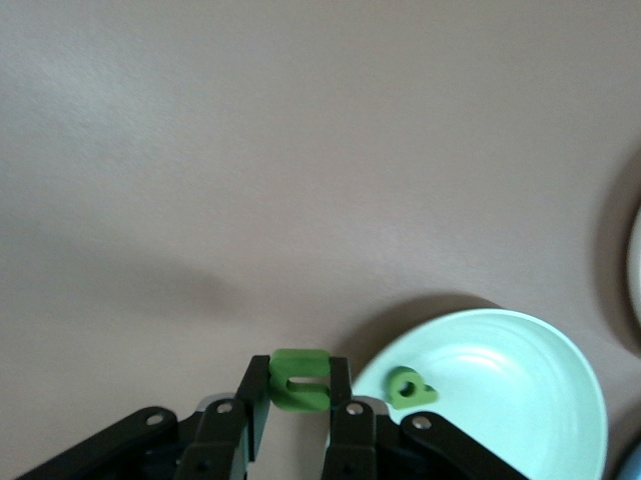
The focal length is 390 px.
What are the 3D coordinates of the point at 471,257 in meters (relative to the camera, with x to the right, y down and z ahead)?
(0.100, 0.009, 0.263)

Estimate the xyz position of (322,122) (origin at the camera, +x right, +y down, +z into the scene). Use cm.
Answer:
(-0.1, -7.4, 23.5)

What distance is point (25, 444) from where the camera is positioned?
217 millimetres

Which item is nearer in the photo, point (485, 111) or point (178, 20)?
point (178, 20)

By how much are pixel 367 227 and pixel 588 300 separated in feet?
0.60

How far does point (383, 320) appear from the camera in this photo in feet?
0.83

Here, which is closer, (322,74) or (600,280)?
(322,74)

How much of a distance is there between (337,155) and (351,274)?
0.07m

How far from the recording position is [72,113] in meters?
0.21

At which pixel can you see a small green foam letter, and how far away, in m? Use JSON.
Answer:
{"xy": [299, 362], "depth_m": 0.147}

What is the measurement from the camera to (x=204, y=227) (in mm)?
226

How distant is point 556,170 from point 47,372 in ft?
1.14

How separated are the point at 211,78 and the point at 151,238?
98mm

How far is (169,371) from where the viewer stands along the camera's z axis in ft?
0.75

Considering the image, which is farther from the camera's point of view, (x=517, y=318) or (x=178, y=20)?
(x=517, y=318)

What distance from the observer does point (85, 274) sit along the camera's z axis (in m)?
0.22

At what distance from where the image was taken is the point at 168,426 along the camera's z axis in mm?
109

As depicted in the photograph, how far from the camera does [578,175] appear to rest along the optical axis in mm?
275
